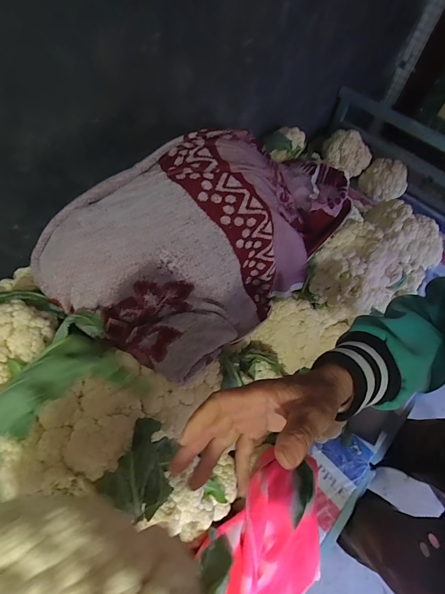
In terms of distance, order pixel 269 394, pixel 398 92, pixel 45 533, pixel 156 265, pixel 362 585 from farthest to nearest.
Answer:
1. pixel 398 92
2. pixel 362 585
3. pixel 156 265
4. pixel 269 394
5. pixel 45 533

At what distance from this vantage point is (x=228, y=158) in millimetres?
498

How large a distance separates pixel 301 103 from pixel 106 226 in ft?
3.094

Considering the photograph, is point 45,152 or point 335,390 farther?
point 45,152

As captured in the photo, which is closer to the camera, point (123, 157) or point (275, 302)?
point (123, 157)

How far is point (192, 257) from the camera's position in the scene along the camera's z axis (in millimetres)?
487

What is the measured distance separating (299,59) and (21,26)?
2.397ft

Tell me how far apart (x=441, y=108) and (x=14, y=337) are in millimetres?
1651

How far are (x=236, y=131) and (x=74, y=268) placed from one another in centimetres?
46.6

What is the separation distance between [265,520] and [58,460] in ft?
1.260

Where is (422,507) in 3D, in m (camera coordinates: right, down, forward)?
(0.635, 0.669, 1.012)

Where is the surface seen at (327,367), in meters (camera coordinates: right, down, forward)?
(0.100, 0.067, 0.302)

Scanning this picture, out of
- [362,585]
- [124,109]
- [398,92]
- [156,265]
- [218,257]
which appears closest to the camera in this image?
[156,265]

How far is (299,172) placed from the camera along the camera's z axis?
0.703 meters

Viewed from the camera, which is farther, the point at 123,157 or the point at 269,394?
the point at 123,157

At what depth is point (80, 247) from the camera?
43.3cm

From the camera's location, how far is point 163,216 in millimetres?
462

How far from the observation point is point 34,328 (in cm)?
44.8

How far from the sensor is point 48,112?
19.12 inches

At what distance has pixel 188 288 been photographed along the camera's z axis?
503mm

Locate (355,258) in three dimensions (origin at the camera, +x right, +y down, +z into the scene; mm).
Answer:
(285, -82, 680)

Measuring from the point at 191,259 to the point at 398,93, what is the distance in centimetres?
154.6

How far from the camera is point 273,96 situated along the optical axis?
941 millimetres
